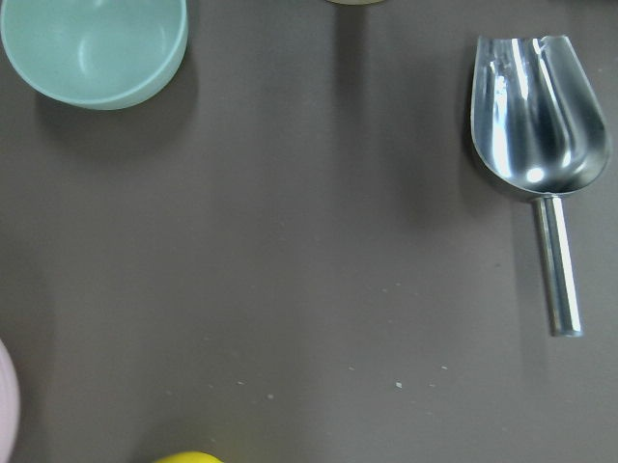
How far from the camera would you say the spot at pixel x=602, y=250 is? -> 34.8 cm
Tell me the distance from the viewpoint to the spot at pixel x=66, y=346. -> 34.6 cm
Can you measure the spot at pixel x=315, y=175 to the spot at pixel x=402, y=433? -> 20.9 cm
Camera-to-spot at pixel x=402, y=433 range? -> 33.4 cm
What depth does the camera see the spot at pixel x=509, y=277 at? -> 34.6 cm
